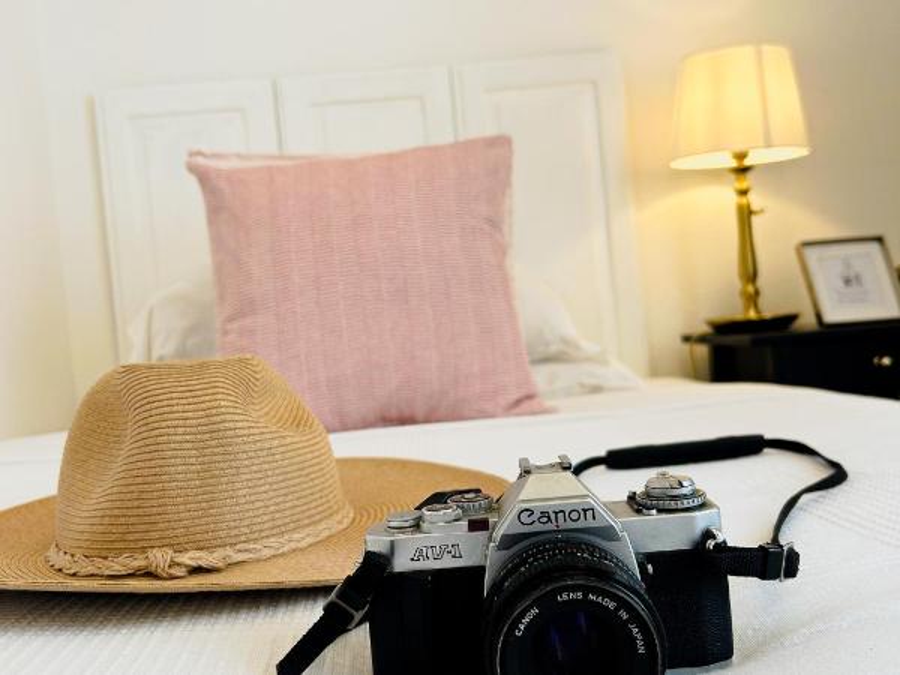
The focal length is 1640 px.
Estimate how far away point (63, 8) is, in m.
2.534
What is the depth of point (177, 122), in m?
2.515
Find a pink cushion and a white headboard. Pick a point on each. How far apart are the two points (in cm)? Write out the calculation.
Pink cushion: at (374, 281), depth: about 190.9 cm
White headboard: at (390, 120), depth: about 253.6 cm
Difference in the image plane: about 27.0 cm
Depth difference = 253.6 - 190.9 = 62.7 cm
Distance = sqrt(difference in the image plane^2 + depth difference^2) = sqrt(27.0^2 + 62.7^2) = 68.3 cm
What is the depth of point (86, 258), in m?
2.542
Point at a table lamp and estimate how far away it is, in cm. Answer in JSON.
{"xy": [737, 141], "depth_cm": 236.1}
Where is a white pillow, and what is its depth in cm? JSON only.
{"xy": [537, 318], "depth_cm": 222.1}
